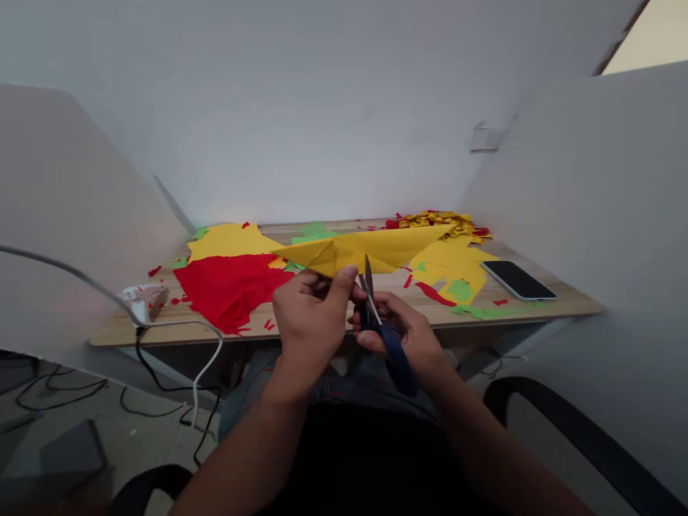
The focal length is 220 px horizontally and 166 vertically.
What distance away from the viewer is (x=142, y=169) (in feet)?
2.111

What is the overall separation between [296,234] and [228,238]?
0.230 metres

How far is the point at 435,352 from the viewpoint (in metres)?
0.214

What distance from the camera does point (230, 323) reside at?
410 millimetres

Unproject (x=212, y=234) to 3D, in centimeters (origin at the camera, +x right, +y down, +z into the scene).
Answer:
(-47.1, -11.0, 75.1)

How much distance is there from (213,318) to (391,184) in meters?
0.845

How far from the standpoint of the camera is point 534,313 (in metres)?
0.482

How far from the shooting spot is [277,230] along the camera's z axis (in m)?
0.779

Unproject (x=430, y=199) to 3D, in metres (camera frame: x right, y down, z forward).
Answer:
(0.329, -0.305, 0.907)

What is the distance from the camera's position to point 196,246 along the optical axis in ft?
2.195

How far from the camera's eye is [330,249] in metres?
0.184

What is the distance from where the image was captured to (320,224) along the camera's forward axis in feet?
2.729

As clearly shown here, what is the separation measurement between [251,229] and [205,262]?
239 mm

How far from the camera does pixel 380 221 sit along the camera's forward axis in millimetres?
851

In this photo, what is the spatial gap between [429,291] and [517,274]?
22.2 cm

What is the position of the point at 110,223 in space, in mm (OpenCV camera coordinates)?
(-723, -144, 615)

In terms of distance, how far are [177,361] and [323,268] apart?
0.907 metres
